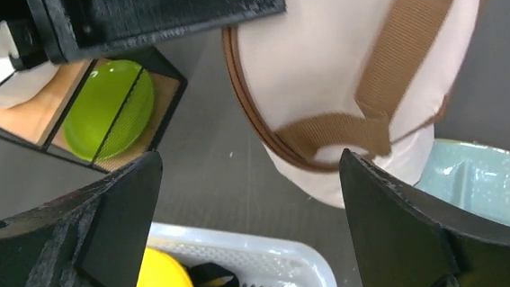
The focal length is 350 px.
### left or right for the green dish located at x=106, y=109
left

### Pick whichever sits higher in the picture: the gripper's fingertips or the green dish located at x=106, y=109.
the green dish located at x=106, y=109

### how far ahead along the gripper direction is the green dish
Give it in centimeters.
23.1 cm

